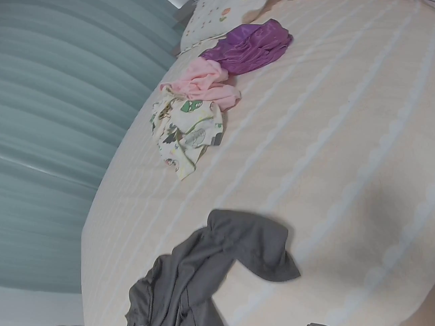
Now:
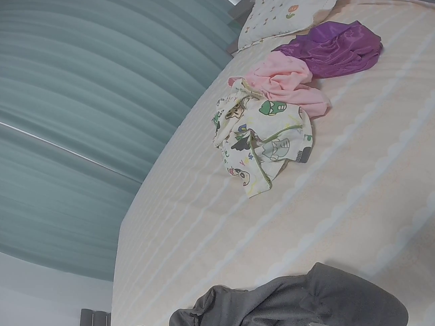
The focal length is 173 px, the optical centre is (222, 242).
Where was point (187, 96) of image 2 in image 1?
[135, 99]
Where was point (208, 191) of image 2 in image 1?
[152, 182]
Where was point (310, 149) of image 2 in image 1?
[222, 134]
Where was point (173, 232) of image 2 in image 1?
[127, 224]
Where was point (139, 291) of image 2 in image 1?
[104, 285]
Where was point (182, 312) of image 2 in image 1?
[137, 283]
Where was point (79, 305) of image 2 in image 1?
[52, 323]
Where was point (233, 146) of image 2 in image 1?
[164, 141]
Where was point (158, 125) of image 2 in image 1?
[110, 131]
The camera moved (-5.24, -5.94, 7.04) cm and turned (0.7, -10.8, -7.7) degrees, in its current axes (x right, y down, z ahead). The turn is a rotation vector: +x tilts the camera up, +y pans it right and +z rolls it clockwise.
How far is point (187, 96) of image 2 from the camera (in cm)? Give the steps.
Match in image 1: (135, 99)
Lens distortion: too large to triangulate
Depth by eye ≈ 110.5 cm
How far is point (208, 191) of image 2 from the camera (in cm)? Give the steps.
Match in image 1: (152, 182)
Lens distortion: too large to triangulate
Depth by eye ≈ 42.2 cm
